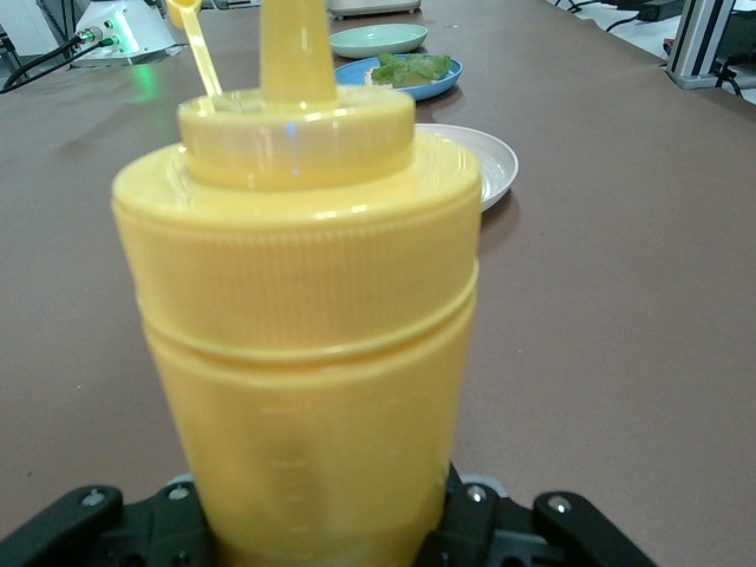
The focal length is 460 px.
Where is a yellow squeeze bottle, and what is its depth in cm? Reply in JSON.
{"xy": [300, 239], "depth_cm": 6.0}
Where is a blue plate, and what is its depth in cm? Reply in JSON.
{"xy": [350, 73], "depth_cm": 71.8}
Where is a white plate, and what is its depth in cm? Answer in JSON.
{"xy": [500, 164], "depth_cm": 41.8}
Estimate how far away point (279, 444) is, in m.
0.074
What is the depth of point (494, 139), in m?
0.440
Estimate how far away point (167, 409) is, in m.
0.251
